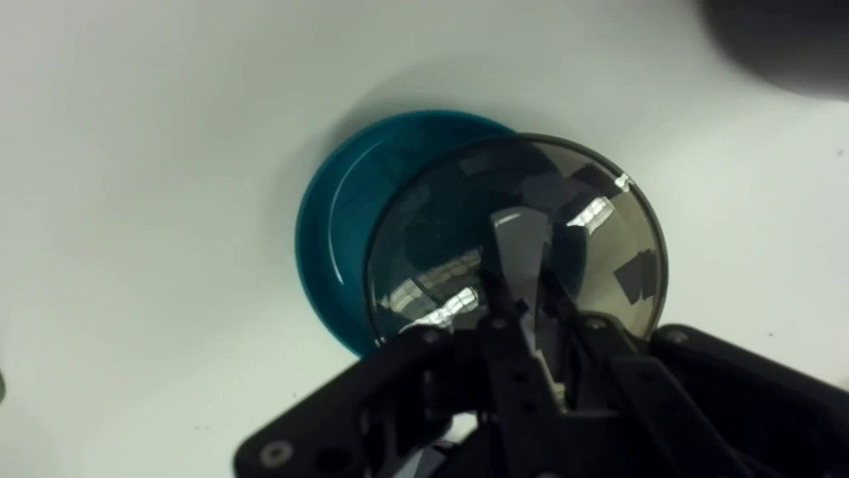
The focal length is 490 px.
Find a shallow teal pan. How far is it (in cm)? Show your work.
Pixel: (335, 219)
Endpoints: (312, 307), (442, 110)
Size in pixels = √((442 − 312)² + (307 − 110)²) = 236 px
Real size ≈ 10.1 cm
Distance from the camera = focal length × real size ÷ size in pixels = 490 × 10.1 ÷ 236 = 21.0 cm
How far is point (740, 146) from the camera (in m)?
0.195
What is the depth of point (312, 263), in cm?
21.3
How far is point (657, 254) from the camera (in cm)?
18.0
